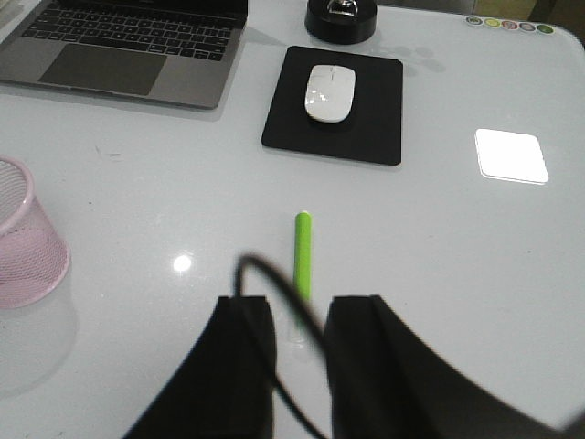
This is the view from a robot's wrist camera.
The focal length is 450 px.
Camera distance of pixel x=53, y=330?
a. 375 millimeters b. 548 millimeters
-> a
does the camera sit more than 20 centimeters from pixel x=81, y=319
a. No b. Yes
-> b
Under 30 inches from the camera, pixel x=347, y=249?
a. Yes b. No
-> a
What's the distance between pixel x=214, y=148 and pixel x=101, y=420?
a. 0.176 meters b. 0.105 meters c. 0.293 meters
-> c
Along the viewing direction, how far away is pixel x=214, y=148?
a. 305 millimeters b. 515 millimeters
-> b
